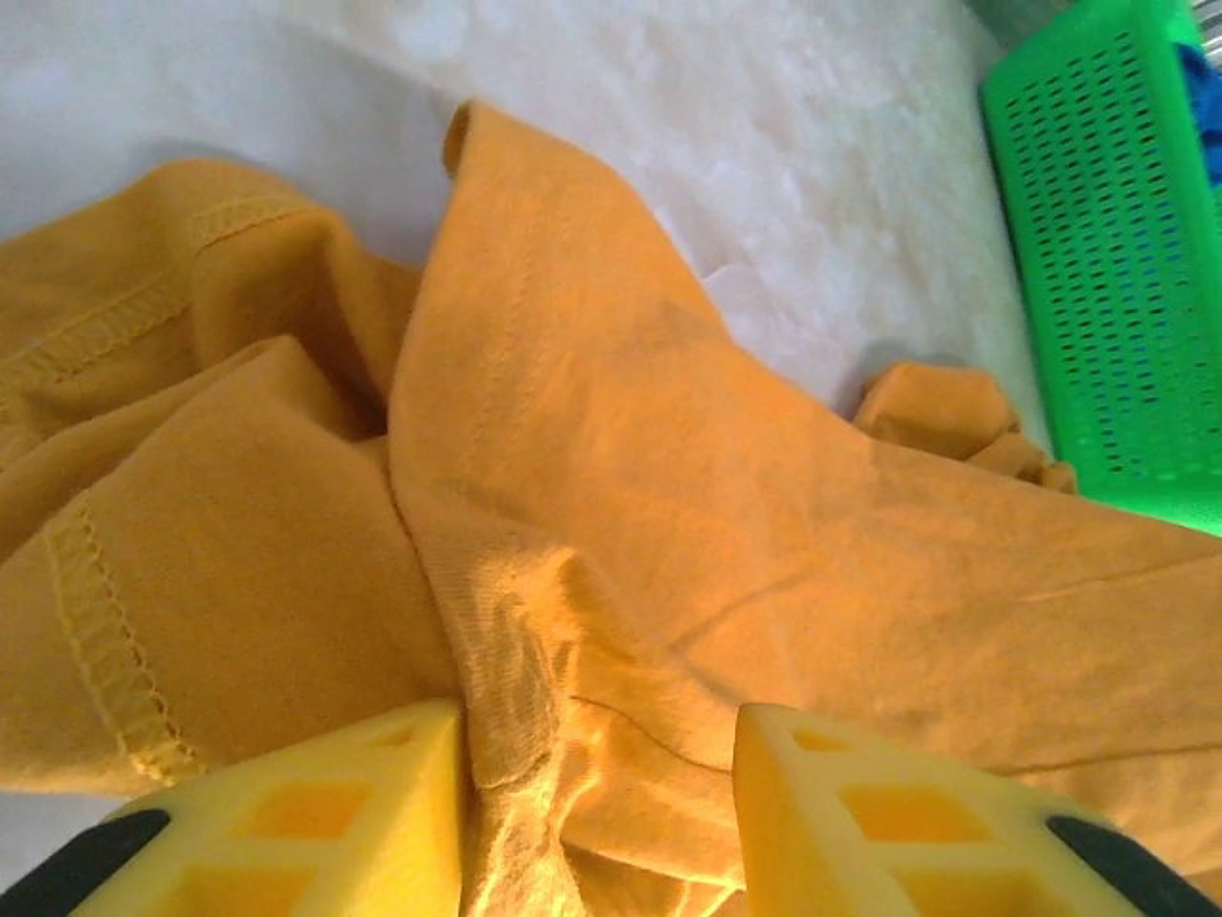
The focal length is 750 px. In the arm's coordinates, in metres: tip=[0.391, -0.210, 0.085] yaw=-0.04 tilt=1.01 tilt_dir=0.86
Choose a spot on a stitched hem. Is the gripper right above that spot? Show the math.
Stitched hem: pixel (107, 654)
Where the gripper would land: (348, 715)
Error right in the image ≈ -0.049 m
Error up in the image ≈ 0.009 m
Image right, in the arm's axes = (cos(yaw), sin(yaw)) = (cos(-0.04), sin(-0.04)) = (0.999, -0.040)
Image up, in the arm's axes = (-sin(yaw), cos(yaw)) = (0.040, 0.999)
Move = error right × image right + error up × image up = -0.049 × (0.999, -0.040) + 0.009 × (0.040, 0.999) = (-0.049, 0.011) m
Target = tip + move = (0.391, -0.210) + (-0.049, 0.011) = (0.342, -0.199) m
Length of the move = √((-0.049)² + 0.011²) = 0.050 m
Lined up (within 0.02 m)? 0.050 ≥ 0.02, so no
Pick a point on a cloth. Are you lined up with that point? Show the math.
Cloth: pixel (325, 486)
Where the gripper would land: (348, 715)
Error right in the image ≈ -0.031 m
Error up in the image ≈ 0.030 m
Image right, in the arm's axes = (cos(yaw), sin(yaw)) = (cos(-0.04), sin(-0.04)) = (0.999, -0.040)
Image up, in the arm's axes = (-sin(yaw), cos(yaw)) = (0.040, 0.999)
Move = error right × image right + error up × image up = -0.031 × (0.999, -0.040) + 0.030 × (0.040, 0.999) = (-0.030, 0.031) m
Target = tip + move = (0.391, -0.210) + (-0.030, 0.031) = (0.361, -0.179) m
Length of the move = √((-0.030)² + 0.031²) = 0.043 m
Lined up (within 0.02 m)? 0.043 ≥ 0.02, so no
